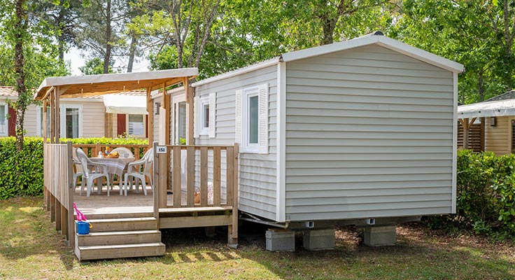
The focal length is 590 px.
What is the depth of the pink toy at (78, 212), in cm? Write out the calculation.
Edge pixels: (73, 202), (86, 220)
Real size: about 29.0 cm
Size in the image = sqrt((86 - 73)^2 + (220 - 202)^2) = 22 px
Depth = focal length * real size / size in the image = 590 * 29.0 / 22 = 777.7 cm
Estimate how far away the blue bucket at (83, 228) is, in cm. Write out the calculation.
Edge pixels: (75, 227), (92, 227)
Real size: about 20.7 cm
Size in the image = 92 - 75 = 17 px
Depth = focal length * real size / size in the image = 590 * 20.7 / 17 = 718.4 cm
